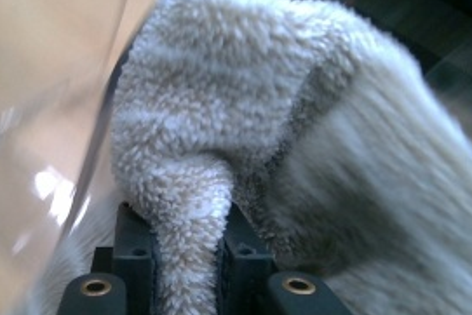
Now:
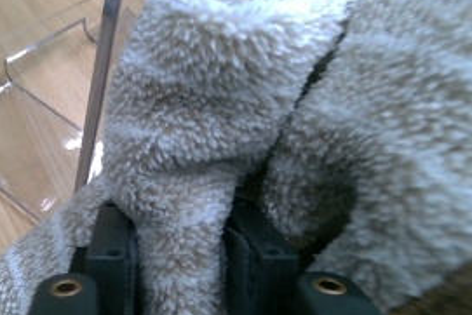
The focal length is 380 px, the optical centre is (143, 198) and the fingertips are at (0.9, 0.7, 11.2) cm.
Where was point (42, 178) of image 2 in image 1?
[30, 235]
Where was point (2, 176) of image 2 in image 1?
out of view
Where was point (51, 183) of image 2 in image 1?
[37, 240]
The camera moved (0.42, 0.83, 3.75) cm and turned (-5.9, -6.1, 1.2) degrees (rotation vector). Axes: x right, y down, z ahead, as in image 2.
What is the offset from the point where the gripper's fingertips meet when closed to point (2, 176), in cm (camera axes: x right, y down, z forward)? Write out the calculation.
Match in image 1: out of view, so can't triangulate
Depth: about 14.8 cm
Right of the camera = (x - centre x) * depth / focal length = (2 - 143) * 14.8 / 380 = -5.5 cm
Down from the camera = (y - centre y) * depth / focal length = (176 - 198) * 14.8 / 380 = -0.9 cm
From the fingertips = (right, down, depth) - fingertips = (-5.5, -0.9, 14.8) - (0.9, 0.7, 11.2) = (-6.4, -1.6, 3.6) cm
Would the fingertips close on that exact spot? no
